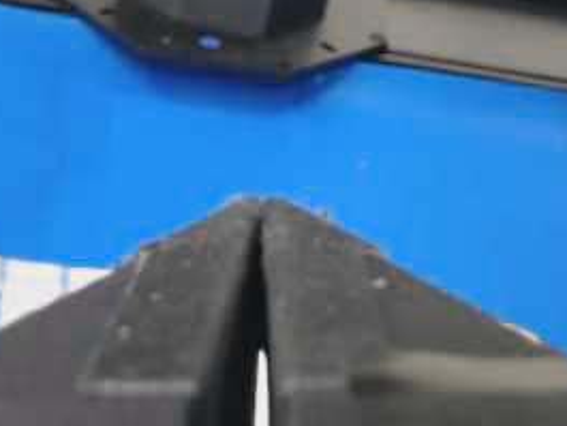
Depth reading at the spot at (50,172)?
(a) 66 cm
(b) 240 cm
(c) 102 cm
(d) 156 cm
a
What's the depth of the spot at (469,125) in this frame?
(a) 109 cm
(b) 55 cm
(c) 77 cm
c
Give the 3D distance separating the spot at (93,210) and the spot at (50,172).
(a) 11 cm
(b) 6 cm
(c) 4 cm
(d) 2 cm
c
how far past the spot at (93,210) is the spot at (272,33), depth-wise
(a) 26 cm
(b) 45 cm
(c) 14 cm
c
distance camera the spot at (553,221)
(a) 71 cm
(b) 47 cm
a
